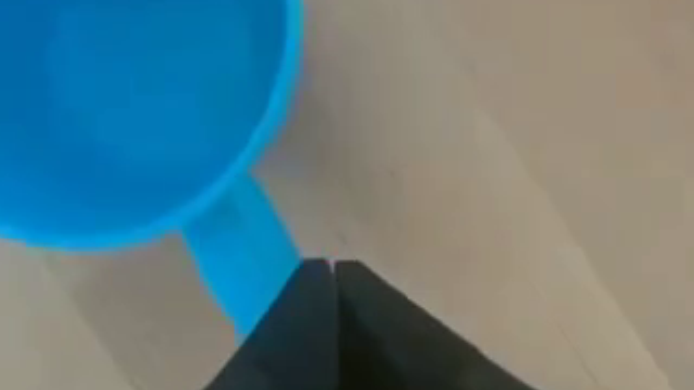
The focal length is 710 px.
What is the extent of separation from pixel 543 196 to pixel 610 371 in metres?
0.059

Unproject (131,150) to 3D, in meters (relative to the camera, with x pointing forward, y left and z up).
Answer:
(0.168, 0.053, 0.011)

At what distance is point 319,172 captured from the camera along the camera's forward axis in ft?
0.720

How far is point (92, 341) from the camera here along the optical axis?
0.220m

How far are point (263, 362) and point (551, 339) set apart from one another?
0.173 m

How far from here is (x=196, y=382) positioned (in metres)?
0.223

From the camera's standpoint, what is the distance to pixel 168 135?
172 millimetres

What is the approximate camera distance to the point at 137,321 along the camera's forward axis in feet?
0.723

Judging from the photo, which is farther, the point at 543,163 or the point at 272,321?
the point at 543,163

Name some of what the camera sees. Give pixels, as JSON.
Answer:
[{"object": "light blue mug", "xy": [74, 53]}]

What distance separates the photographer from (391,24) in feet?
0.710

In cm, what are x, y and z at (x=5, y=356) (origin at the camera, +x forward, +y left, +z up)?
(21.9, 11.1, -5.2)

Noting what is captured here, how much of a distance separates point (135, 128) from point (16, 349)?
99 millimetres

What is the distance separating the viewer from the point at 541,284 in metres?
0.226

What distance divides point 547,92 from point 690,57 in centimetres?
4.3

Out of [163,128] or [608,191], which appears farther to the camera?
[608,191]

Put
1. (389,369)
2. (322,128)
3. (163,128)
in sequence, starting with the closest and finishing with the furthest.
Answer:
1. (389,369)
2. (163,128)
3. (322,128)

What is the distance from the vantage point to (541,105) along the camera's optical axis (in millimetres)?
221
